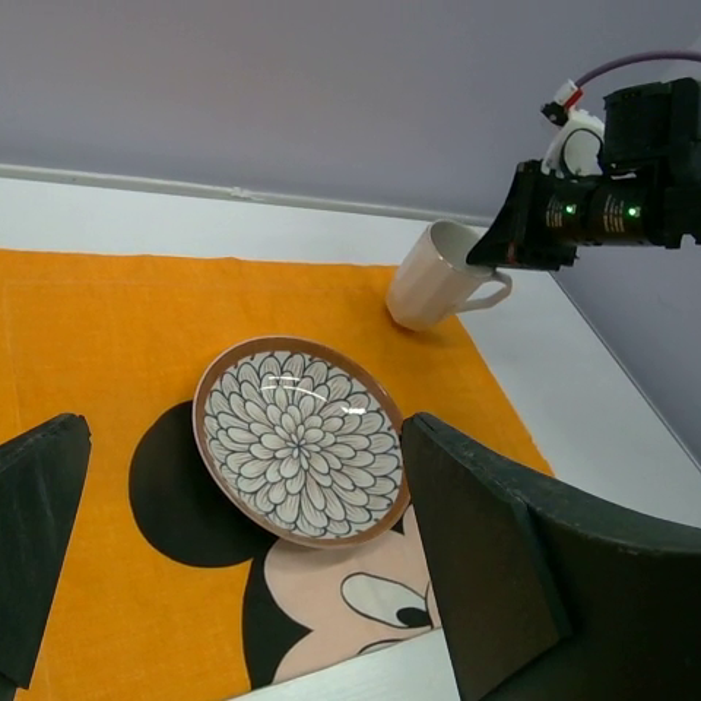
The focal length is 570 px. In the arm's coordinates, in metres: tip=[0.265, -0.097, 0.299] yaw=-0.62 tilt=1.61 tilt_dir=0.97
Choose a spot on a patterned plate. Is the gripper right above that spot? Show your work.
Patterned plate: at (297, 437)
Going straight down, the gripper lands at: (106, 673)
Gap right in the picture: about 0.132 m
Gap up in the picture: about 0.200 m
Picture right, in the arm's axes = (cos(yaw), sin(yaw)) = (cos(-0.62), sin(-0.62)) = (0.814, -0.581)
Picture up, in the arm's axes = (-sin(yaw), cos(yaw)) = (0.581, 0.814)
Move = gap right * picture right + gap up * picture up = 0.132 * (0.814, -0.581) + 0.200 * (0.581, 0.814) = (0.224, 0.086) m
Target = tip + move = (0.265, -0.097) + (0.224, 0.086) = (0.489, -0.011) m
Length of the move = sqrt(0.224^2 + 0.086^2) = 0.240 m
Lined up (within 0.02 m)? 0.240 >= 0.02, so no
